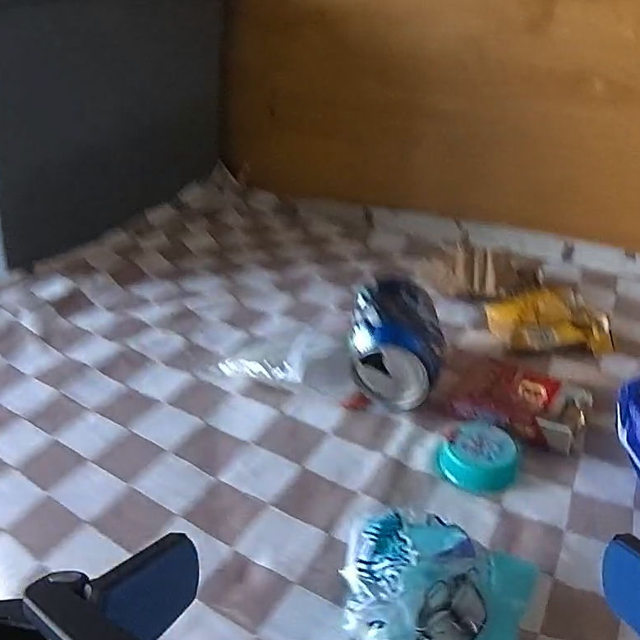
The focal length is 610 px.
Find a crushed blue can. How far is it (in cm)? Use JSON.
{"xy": [396, 344], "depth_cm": 38.6}
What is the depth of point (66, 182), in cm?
54.3
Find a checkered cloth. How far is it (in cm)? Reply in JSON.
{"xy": [74, 421], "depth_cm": 37.6}
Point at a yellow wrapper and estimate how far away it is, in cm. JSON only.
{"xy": [550, 318], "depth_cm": 50.1}
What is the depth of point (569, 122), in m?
0.58
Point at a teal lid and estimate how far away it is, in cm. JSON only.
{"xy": [479, 452], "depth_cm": 36.6}
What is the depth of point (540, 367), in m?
0.48
